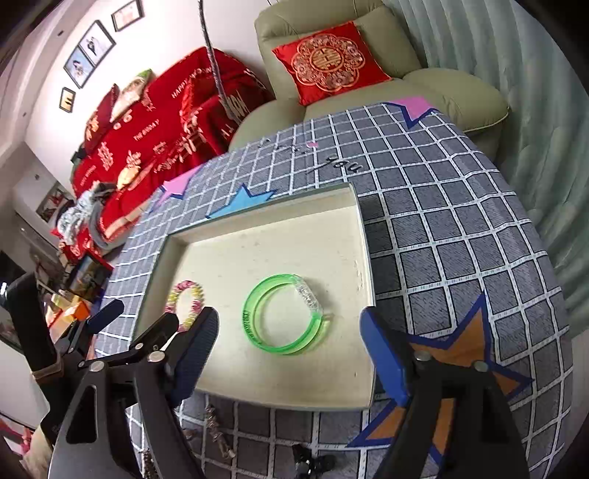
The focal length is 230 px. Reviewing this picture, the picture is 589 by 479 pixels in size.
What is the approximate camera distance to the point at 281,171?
35.5 cm

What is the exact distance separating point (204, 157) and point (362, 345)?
38.56 inches

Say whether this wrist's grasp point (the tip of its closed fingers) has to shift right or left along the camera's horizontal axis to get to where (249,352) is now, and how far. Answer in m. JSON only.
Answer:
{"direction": "left", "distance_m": 0.040}

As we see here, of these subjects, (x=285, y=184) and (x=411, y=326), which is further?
(x=285, y=184)

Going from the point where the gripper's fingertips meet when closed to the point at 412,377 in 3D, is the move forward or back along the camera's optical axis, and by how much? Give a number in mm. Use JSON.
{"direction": "back", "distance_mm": 66}

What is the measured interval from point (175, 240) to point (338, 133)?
0.335 meters

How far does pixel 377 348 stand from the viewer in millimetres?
88

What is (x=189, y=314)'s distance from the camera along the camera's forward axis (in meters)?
0.261

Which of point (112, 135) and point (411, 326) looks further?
point (112, 135)

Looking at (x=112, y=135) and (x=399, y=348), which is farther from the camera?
(x=112, y=135)

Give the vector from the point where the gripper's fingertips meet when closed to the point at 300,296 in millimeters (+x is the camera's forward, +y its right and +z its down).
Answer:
(89, 11, 6)

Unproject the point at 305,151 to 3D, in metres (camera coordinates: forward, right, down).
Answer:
(0.364, 0.029, -0.174)

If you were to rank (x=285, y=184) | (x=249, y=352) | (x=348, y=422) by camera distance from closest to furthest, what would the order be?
(x=348, y=422) → (x=249, y=352) → (x=285, y=184)

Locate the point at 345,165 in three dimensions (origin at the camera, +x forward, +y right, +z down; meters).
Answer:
(0.302, 0.081, -0.125)

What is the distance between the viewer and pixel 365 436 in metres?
0.125

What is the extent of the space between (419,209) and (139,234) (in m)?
0.586

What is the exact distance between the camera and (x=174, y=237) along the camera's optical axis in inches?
13.16

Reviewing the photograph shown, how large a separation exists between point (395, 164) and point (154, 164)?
1343 mm

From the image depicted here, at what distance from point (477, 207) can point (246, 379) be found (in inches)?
12.00

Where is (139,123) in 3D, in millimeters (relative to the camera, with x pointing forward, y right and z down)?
(1283, -1175, -1015)

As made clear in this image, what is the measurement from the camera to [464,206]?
0.195 metres

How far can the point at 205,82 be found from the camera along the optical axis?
88.3 cm

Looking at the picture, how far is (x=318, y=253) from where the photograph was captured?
238 mm

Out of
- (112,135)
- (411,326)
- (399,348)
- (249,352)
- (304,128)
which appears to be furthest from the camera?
(112,135)

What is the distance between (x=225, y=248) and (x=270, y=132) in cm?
51.4

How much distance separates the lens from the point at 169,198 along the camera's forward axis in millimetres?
509

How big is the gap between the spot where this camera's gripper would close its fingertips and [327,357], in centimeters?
7.6
